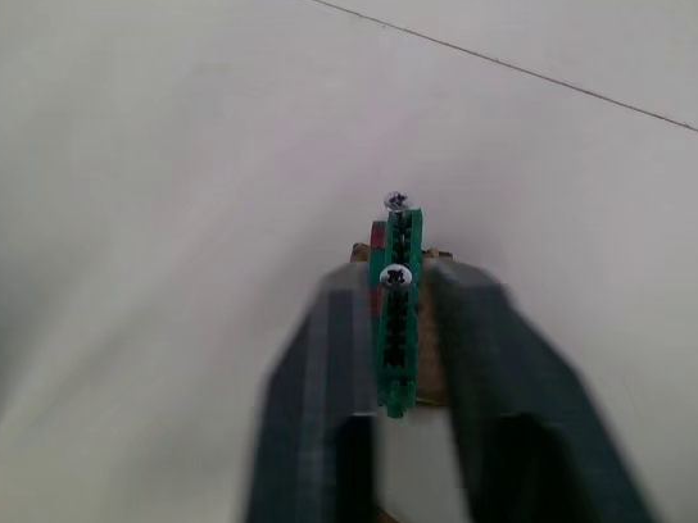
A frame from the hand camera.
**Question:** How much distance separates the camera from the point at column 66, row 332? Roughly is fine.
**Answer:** Approximately 14cm

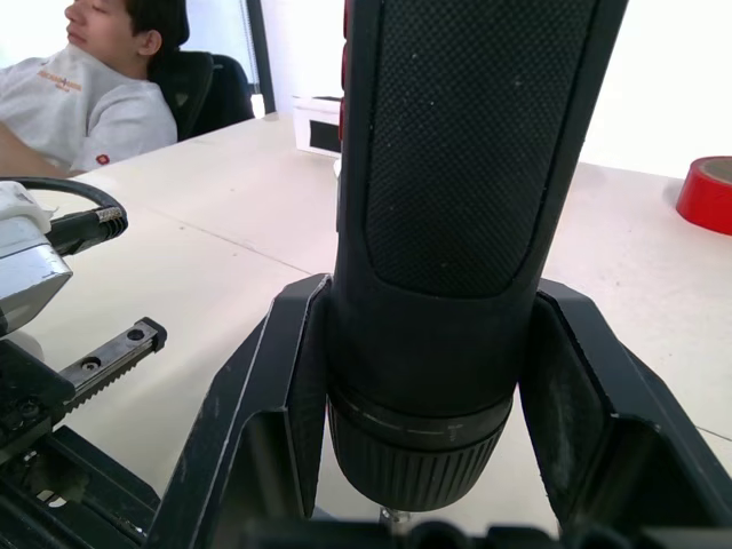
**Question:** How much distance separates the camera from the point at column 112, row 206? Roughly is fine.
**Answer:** Approximately 16cm

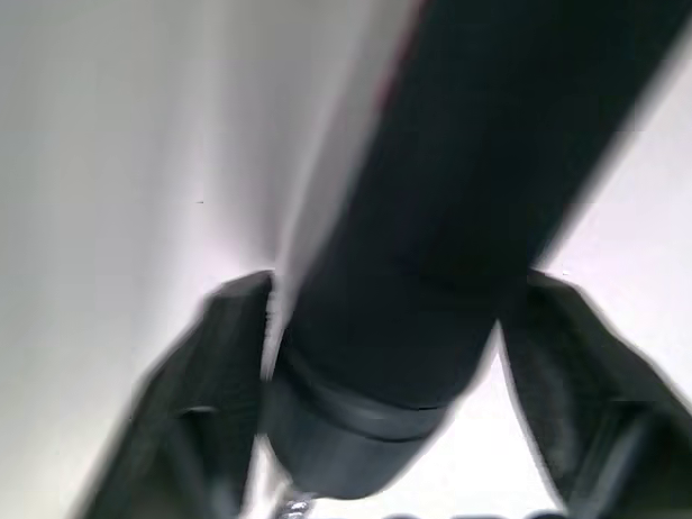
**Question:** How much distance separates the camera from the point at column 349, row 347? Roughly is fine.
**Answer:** Approximately 8cm

